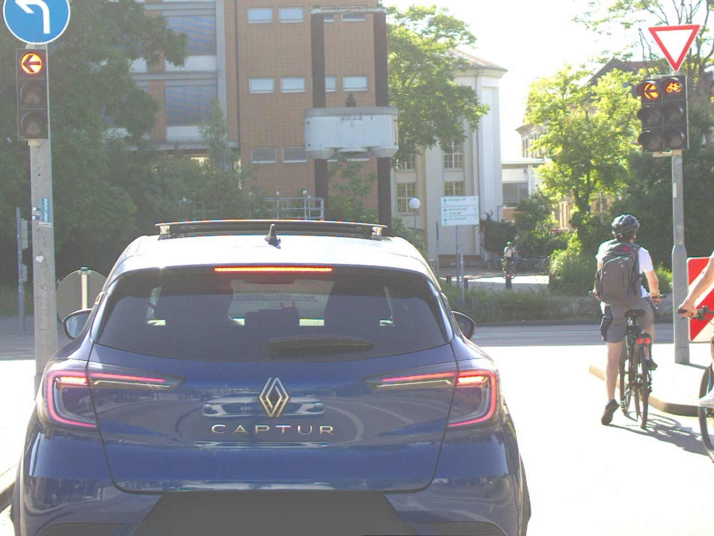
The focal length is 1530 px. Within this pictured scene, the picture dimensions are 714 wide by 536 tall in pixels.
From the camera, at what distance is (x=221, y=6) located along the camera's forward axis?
3122 inches

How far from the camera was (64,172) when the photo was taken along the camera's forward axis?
52.3 m

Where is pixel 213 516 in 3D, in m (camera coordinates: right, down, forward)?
(-0.46, 0.79, 4.87)

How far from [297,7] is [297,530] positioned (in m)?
75.9

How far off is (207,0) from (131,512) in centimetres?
7639

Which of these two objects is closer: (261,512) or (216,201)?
(261,512)

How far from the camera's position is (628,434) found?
40.4 feet

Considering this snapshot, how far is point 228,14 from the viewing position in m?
79.4

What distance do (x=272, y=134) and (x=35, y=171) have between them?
1144 inches

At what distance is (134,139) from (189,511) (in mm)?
59867

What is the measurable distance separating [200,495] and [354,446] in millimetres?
515

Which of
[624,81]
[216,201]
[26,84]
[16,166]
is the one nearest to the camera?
[216,201]

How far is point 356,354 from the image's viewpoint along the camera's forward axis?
16.3 feet

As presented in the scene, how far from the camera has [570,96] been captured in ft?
261

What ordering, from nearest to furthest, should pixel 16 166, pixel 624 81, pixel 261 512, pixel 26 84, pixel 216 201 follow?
pixel 261 512 < pixel 216 201 < pixel 16 166 < pixel 26 84 < pixel 624 81

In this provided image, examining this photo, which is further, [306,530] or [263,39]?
[263,39]

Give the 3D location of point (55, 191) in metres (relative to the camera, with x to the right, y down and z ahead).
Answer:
(-10.50, -2.64, 52.97)

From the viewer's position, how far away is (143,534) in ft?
15.8

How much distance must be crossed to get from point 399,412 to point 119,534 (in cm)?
97

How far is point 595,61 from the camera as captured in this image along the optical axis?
7007 centimetres

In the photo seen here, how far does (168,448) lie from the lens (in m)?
4.88

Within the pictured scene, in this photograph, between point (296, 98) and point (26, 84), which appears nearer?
point (26, 84)

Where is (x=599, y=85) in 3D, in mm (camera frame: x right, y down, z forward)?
(11302, -8418, 71362)
